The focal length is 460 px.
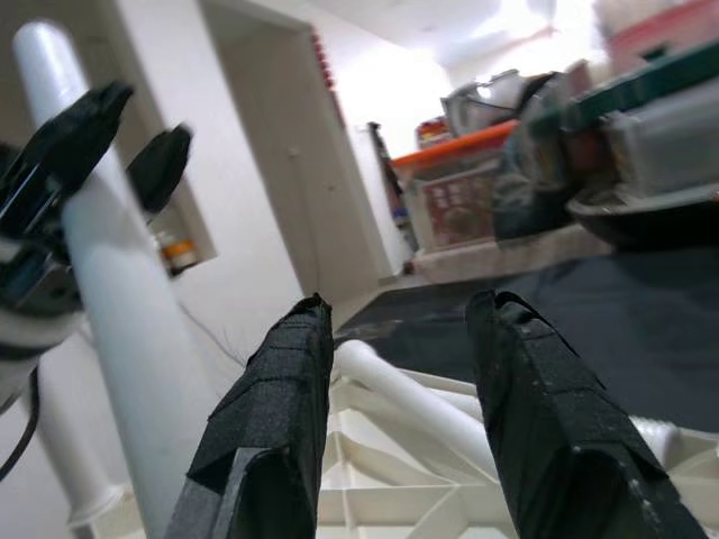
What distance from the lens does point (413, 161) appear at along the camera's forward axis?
121.0cm

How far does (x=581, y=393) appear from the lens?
0.214ft

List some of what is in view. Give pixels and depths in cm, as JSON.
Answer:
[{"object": "held leg", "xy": [111, 316], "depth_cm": 17.5}]

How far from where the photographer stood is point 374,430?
0.452 metres

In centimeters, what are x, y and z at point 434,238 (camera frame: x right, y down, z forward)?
(20.2, -7.1, 124.0)

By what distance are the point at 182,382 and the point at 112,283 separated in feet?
0.167

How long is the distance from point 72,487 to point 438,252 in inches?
37.04

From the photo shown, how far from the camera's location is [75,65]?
241 mm

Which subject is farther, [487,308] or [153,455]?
[153,455]

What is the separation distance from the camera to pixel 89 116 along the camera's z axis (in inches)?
7.23

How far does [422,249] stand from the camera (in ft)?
4.208

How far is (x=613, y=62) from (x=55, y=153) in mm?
1218

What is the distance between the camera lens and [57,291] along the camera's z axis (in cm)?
22.0

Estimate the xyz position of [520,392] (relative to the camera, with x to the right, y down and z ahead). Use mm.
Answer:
(26, 21, 73)

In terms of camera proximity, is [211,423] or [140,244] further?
[140,244]

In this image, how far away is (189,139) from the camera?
0.734 feet

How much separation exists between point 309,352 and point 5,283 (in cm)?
20.3

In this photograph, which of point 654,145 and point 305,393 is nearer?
point 305,393
